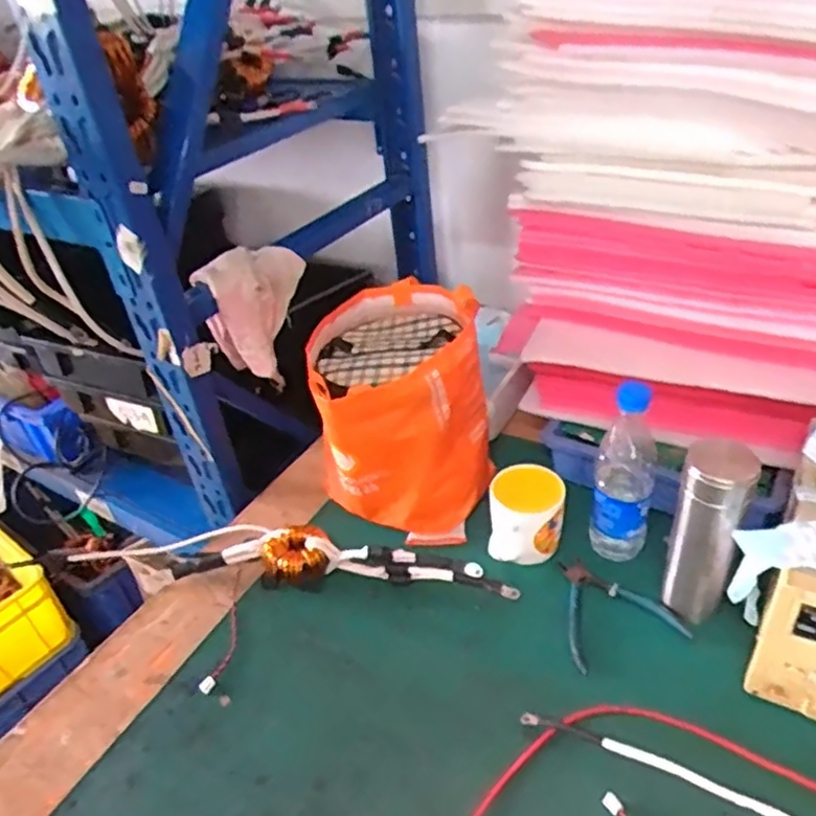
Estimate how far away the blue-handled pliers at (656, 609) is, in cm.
73.0
